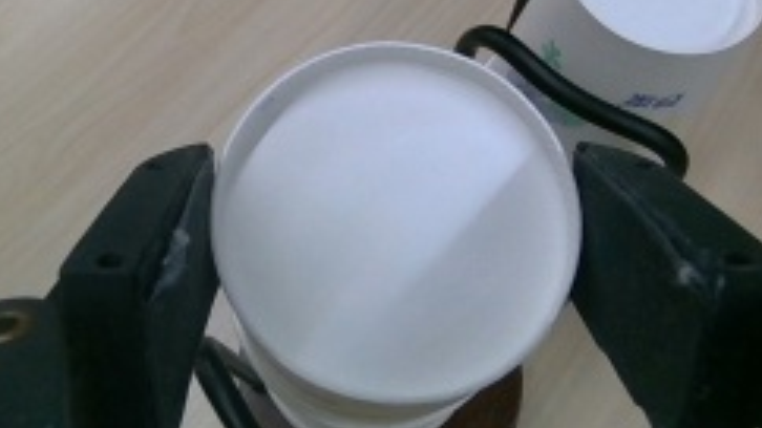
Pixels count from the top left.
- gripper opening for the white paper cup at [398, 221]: 0.05 m
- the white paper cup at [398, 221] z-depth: 0.09 m
